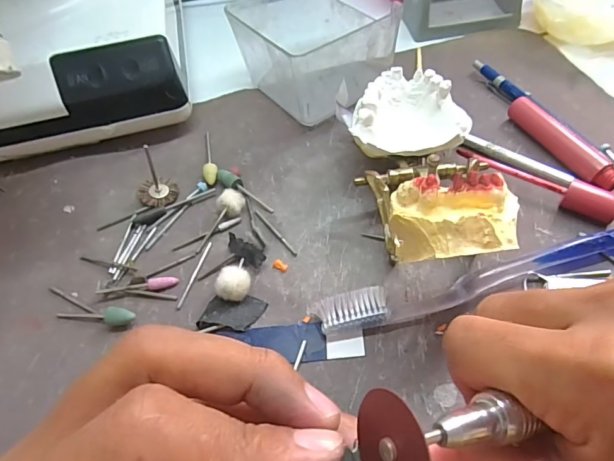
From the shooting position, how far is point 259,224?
27.5 cm

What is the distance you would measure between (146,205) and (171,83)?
8.5 centimetres

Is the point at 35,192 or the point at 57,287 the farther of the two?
the point at 35,192

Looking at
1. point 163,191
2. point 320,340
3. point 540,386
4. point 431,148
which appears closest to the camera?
point 540,386

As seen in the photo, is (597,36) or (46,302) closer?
(46,302)

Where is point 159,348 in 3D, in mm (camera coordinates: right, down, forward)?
(-35, 28, 106)

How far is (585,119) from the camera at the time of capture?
297mm

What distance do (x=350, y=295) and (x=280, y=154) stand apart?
0.424 feet

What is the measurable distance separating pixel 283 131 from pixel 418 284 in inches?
6.12

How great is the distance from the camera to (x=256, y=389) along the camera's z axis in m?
0.104

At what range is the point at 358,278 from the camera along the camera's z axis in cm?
24.5

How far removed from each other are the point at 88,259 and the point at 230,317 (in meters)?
0.102

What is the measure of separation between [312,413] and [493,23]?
39.7 cm

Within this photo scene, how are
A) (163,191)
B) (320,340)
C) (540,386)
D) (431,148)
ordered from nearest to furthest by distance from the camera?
(540,386)
(320,340)
(431,148)
(163,191)

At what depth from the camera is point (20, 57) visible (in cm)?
29.0

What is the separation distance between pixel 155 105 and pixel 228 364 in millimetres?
245

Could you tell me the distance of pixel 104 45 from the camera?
0.294 m

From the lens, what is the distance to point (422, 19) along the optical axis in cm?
36.8

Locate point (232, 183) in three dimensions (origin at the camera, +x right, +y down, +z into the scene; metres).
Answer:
(-0.048, -0.031, 0.289)

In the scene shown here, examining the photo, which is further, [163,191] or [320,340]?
[163,191]

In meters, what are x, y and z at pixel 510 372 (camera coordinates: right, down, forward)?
(0.052, 0.036, 0.108)

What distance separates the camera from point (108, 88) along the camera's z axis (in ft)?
0.960

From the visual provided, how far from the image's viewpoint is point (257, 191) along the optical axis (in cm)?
29.1
